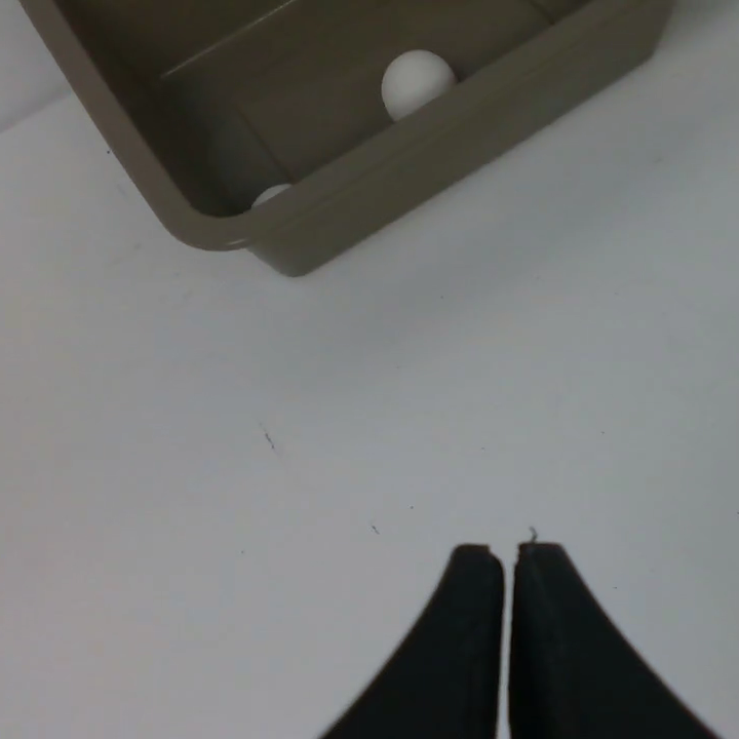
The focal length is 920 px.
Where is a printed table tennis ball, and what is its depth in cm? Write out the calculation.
Position in the image: (420, 80)
Edge pixels: (383, 98), (444, 60)
Span in pixels = sqrt((444 - 383)**2 + (98 - 60)**2) = 72 px
Actual span ~ 3.5 cm
Distance from the camera = focal length * actual span / span in pixels = 920 * 3.5 / 72 = 44.7 cm
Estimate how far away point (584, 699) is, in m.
0.079
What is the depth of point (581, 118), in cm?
49.7
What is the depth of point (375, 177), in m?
0.409
